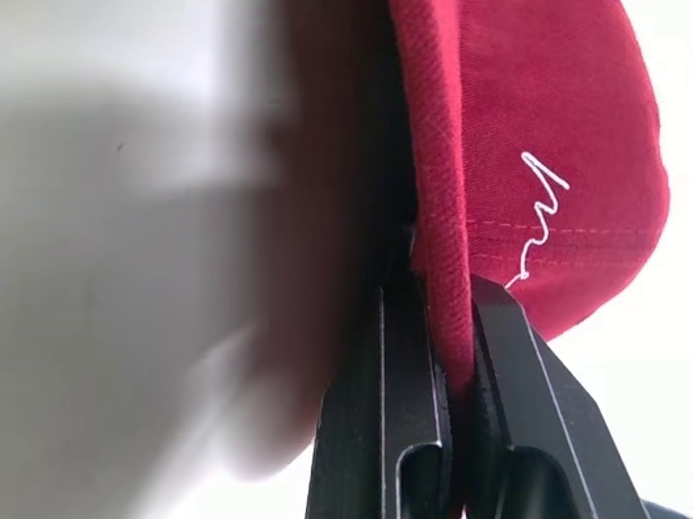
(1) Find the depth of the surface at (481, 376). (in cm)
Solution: About 6.4 cm.
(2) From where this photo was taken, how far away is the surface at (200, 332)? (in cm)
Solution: Approximately 7.6 cm.
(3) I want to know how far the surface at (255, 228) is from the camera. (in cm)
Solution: Somewhere near 7.8 cm.
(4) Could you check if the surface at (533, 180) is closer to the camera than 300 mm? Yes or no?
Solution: yes
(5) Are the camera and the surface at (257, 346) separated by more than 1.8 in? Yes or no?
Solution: yes
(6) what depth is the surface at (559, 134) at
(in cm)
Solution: Somewhere near 11.4 cm.
